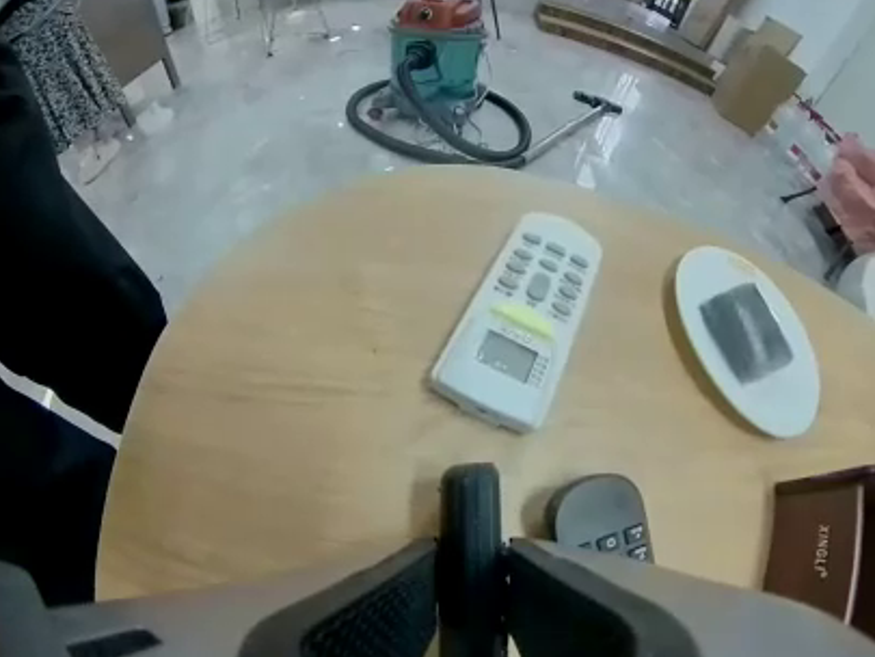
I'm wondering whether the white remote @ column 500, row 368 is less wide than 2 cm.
no

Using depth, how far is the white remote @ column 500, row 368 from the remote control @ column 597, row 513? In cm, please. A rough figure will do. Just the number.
7

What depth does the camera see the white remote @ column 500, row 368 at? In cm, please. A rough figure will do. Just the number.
14

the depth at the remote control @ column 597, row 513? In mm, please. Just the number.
121

